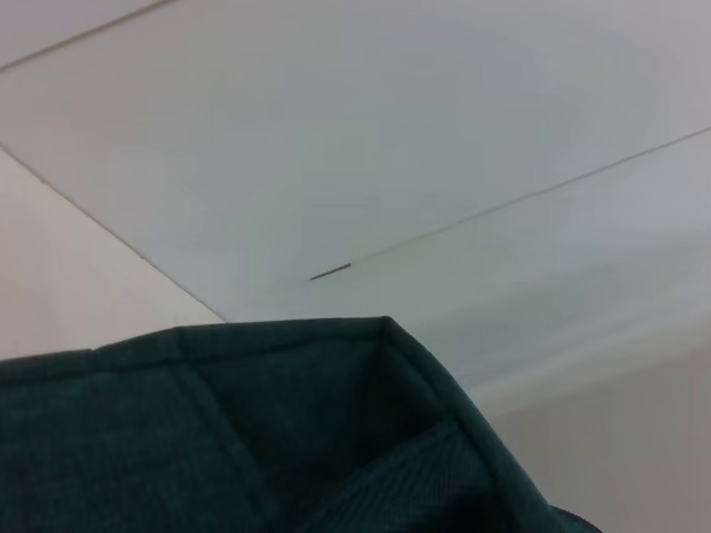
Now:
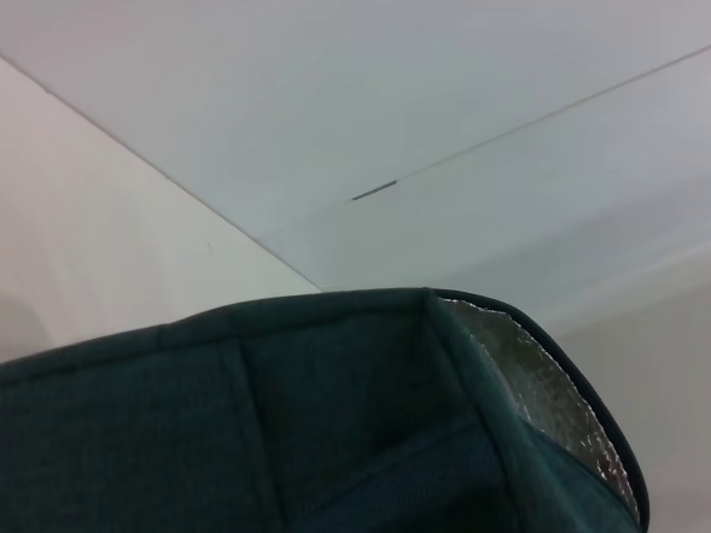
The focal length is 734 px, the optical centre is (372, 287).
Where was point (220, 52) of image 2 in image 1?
[198, 153]
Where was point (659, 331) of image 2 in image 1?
[598, 411]
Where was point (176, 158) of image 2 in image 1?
[151, 240]
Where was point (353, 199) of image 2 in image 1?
[310, 280]
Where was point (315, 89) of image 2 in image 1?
[279, 185]
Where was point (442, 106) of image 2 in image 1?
[390, 202]
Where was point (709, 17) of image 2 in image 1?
[618, 137]
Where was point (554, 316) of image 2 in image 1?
[499, 394]
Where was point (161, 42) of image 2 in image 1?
[147, 144]
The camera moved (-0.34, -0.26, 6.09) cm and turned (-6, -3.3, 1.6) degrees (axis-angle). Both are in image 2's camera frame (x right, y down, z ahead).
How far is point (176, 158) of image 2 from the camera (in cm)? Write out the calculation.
Match in image 1: (151, 240)
Lens distortion: small
Corrected for the turn = (151, 240) rotated by (6, 3.3, -1.6) degrees = (192, 169)
Shift in x = 192 - 176 = 16 px
Pixels from centre = 192 - 372 = -180 px
Depth = (focal length * move right - pixels from centre * move ahead) / shift = (734 * (-0.34) - (-180) * 6.09) / 16 = (-249.56 - (-1096.2)) / 16 = 846.64 / 16 = 52.9 cm
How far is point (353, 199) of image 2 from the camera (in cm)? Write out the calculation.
Match in image 1: (310, 280)
Lens distortion: small
Corrected for the turn = (310, 280) rotated by (6, 3.3, -1.6) degrees = (351, 204)
Shift in y = 204 - 199 = 5 px, too small to triangulate
Depth ~ 65.4 cm
